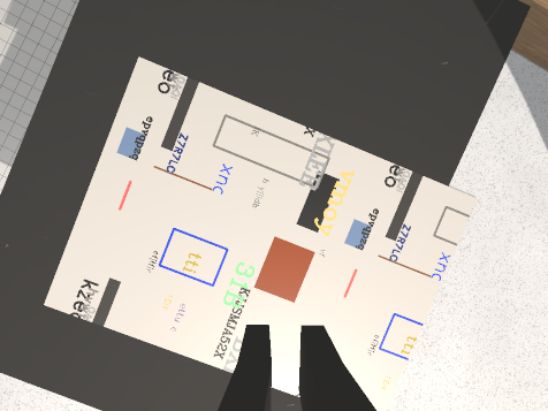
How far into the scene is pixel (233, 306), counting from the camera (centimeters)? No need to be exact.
38 centimeters
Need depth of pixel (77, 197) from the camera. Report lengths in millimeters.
362 millimeters
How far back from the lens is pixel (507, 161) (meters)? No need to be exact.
0.40 meters
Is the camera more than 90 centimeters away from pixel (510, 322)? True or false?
false
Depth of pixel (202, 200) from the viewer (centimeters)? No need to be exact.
37 centimeters
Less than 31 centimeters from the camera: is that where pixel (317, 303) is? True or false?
false
